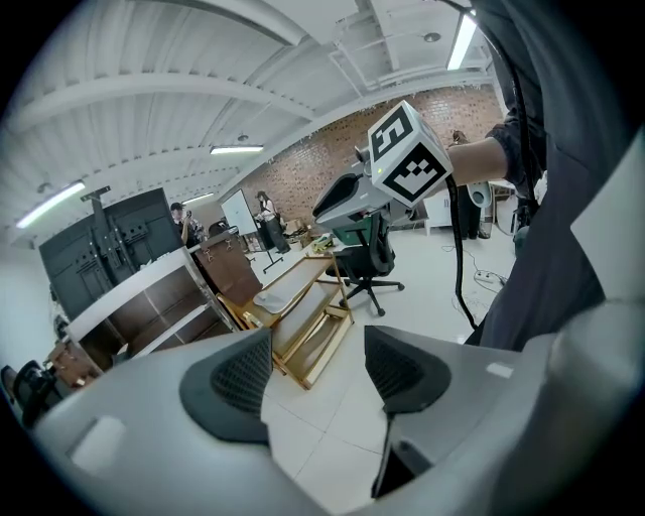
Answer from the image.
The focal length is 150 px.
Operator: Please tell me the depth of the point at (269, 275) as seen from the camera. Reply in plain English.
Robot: From the viewpoint of this photo, the point at (269, 275) is 278.5cm away.
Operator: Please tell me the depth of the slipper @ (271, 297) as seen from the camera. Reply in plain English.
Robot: From the viewpoint of this photo, the slipper @ (271, 297) is 79.7cm away.
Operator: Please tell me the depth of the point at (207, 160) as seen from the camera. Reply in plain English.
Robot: From the viewpoint of this photo, the point at (207, 160) is 280.1cm away.
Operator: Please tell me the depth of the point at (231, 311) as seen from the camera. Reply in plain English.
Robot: From the viewpoint of this photo, the point at (231, 311) is 70.2cm away.
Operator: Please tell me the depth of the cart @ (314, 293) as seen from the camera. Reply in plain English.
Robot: From the viewpoint of this photo, the cart @ (314, 293) is 108.5cm away.
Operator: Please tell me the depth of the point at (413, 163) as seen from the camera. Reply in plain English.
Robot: From the viewpoint of this photo, the point at (413, 163) is 11.4cm away.
